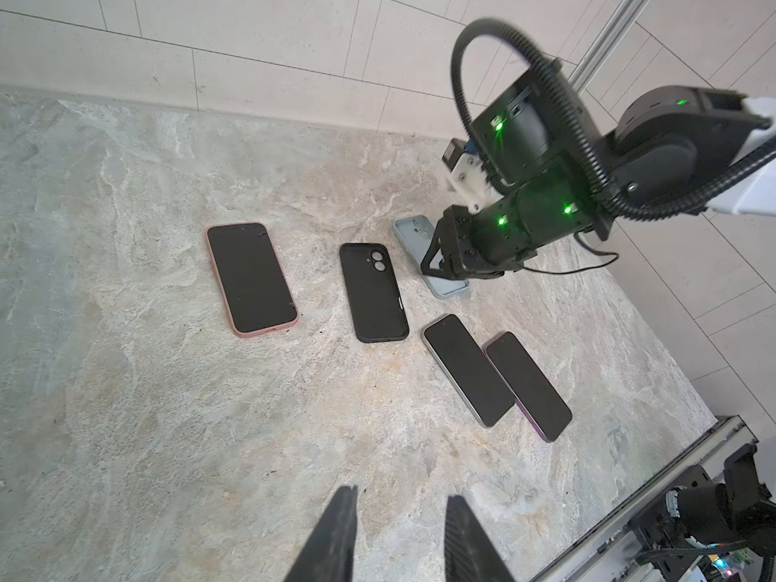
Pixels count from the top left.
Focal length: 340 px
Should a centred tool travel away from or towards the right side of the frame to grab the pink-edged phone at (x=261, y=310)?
away from
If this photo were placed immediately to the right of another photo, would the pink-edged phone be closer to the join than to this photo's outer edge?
yes
